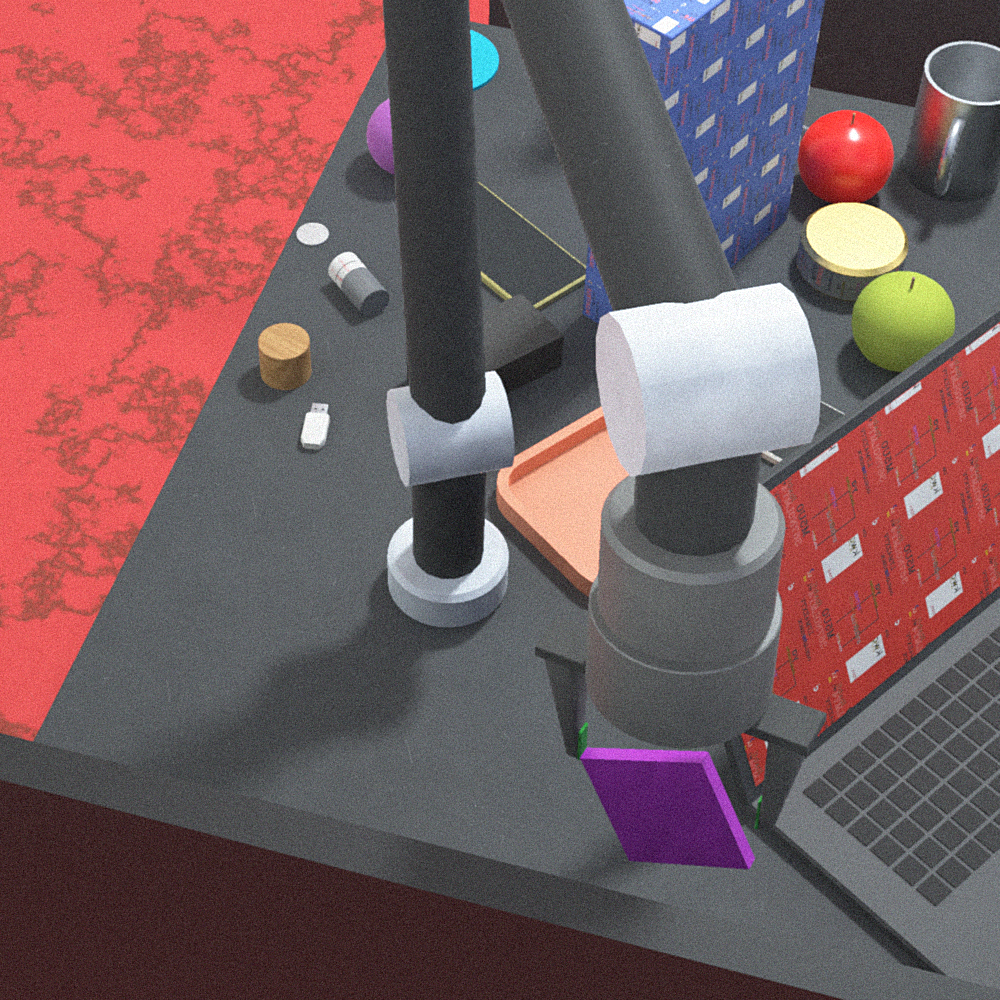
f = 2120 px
range to the mug at (956,127) (centimeters)	168
the USB stick at (315,427) observed depth (centimeters)	156
distance the mug at (956,127) to the cylinder at (284,356) (centimeters)	56
depth at the battery at (358,284) (centimeters)	164
proximity winner the spot at pixel (145,165) vs the cylinder at (284,356)	cylinder at (284,356)
depth of the spot at pixel (910,842) (centimeters)	134
nearest to cam (the spot at pixel (329,845)|the spot at pixel (153,273))	spot at pixel (329,845)
the spot at pixel (272,349) observed depth (centimeters)	158
